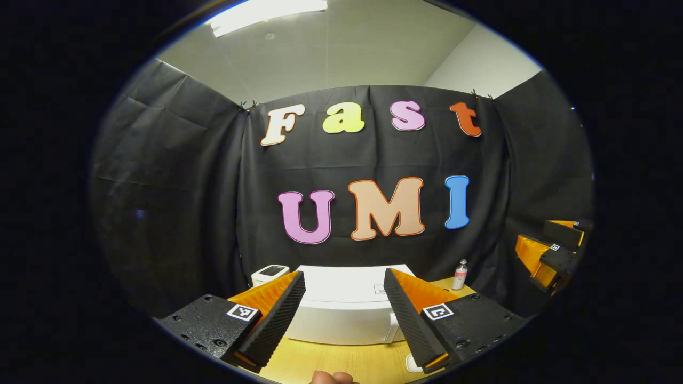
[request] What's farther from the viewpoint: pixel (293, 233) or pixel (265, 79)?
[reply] pixel (265, 79)
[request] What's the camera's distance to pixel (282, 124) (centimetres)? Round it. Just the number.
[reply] 90
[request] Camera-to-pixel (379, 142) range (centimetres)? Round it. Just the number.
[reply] 80
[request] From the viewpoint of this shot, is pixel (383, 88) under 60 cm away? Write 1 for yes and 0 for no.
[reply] 0
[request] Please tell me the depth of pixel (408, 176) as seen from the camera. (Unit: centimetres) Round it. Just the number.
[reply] 76
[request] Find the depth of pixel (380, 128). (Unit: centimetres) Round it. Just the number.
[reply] 82
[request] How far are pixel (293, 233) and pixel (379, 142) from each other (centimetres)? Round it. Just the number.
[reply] 67
